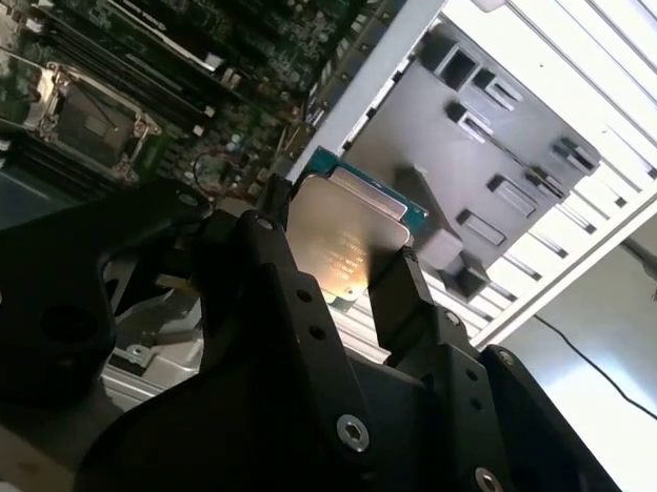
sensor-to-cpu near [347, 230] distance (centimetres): 14
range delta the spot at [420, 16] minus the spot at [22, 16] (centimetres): -13
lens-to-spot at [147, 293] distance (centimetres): 10
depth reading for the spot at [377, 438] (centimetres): 6
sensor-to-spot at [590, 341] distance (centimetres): 64
